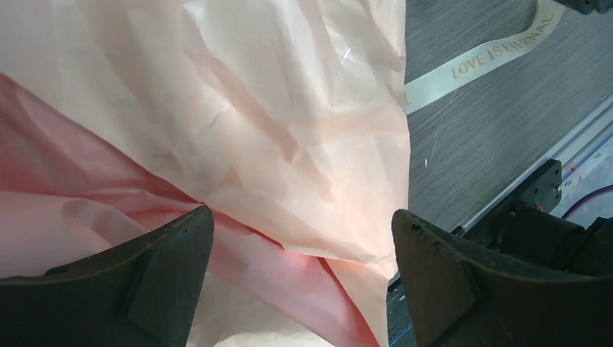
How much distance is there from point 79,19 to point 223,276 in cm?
16.2

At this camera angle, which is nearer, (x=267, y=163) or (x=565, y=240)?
(x=267, y=163)

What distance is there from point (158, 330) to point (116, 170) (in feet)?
0.364

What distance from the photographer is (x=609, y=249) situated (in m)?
0.260

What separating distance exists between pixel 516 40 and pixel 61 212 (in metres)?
0.356

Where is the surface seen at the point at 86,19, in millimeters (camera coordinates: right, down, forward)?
(-102, -72, 143)

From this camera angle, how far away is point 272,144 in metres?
0.197

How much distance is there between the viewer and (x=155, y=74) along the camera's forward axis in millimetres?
162

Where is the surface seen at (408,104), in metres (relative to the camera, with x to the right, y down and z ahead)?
(0.080, -0.055, 0.242)

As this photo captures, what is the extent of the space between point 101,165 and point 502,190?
0.375 metres

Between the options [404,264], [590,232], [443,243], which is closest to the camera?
[443,243]

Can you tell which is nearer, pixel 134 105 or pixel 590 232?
pixel 134 105

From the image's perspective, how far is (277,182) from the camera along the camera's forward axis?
203 millimetres

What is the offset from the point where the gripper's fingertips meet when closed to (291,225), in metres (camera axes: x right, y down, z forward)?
(-0.008, 0.016, 0.065)

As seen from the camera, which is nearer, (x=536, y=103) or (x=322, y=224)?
(x=322, y=224)

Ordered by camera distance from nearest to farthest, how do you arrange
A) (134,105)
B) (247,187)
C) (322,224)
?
(134,105), (247,187), (322,224)

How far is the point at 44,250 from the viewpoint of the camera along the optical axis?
0.489 feet

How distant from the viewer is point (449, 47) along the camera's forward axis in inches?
9.67

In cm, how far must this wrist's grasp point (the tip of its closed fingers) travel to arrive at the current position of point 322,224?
7.5

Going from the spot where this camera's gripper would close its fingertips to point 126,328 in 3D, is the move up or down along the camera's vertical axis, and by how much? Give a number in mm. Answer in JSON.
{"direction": "down", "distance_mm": 21}

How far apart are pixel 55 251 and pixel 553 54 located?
1.430 feet

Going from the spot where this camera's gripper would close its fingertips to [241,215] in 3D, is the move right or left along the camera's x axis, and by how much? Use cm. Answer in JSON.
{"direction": "left", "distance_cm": 4.0}

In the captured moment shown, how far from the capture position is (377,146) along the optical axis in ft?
0.725

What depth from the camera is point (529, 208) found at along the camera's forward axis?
0.337 metres

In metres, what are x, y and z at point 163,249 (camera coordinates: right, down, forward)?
(-0.045, 0.023, 0.097)

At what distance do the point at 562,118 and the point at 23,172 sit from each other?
0.486 metres

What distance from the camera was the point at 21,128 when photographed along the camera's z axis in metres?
0.147
